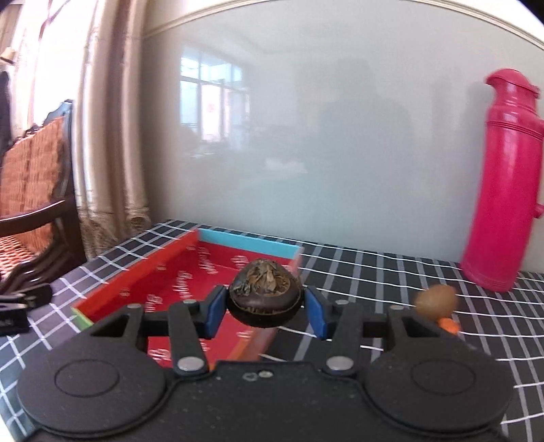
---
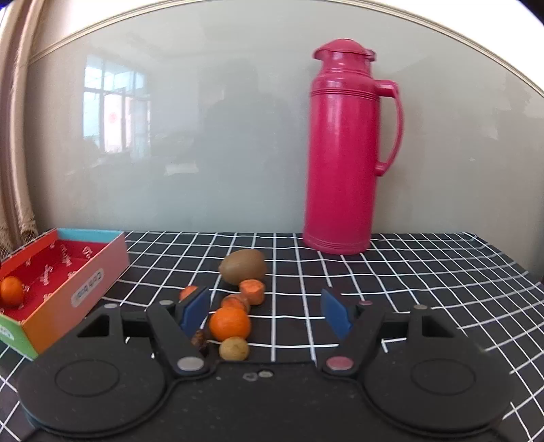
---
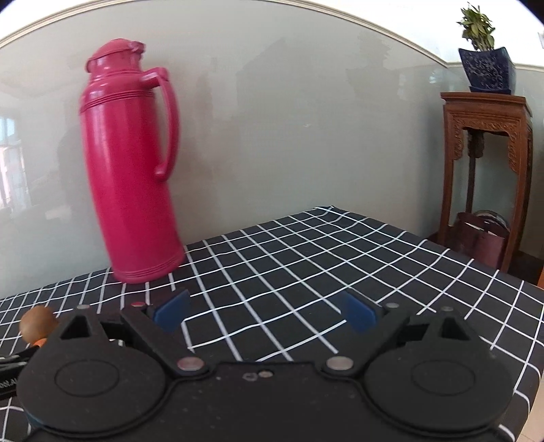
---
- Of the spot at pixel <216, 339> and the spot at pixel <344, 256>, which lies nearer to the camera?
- the spot at pixel <216, 339>
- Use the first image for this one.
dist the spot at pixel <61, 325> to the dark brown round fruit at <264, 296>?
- 0.296 m
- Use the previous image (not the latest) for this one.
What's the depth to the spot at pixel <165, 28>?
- 0.398 m
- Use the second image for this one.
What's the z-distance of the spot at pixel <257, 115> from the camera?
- 0.474 m
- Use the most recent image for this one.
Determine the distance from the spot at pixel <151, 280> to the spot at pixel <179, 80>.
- 0.367 m
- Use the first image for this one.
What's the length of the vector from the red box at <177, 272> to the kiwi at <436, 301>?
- 0.351 m
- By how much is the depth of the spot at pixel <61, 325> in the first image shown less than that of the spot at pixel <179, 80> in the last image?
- 0.173 m
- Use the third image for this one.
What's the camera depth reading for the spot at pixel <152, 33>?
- 0.342 m
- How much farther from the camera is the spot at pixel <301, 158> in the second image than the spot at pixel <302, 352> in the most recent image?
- 0.294 m
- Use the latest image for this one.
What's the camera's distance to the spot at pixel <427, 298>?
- 0.240 m
